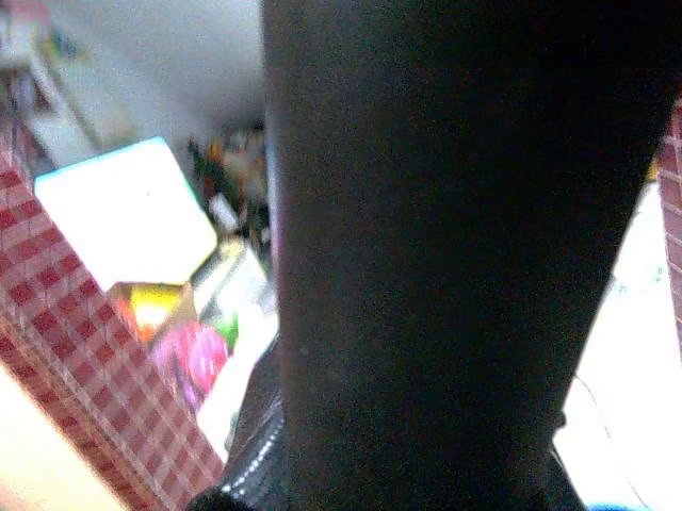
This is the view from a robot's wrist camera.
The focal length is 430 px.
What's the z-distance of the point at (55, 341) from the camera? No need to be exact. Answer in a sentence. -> Measured from the camera, the point at (55, 341) is 64 cm away.
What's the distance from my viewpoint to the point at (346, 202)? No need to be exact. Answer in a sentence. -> Seen from the camera, the point at (346, 202) lies at a depth of 6 cm.
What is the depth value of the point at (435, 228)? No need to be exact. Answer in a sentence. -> The image puts the point at (435, 228) at a depth of 6 cm.
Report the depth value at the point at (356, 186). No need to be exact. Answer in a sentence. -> The estimated depth of the point at (356, 186) from the camera is 6 cm.
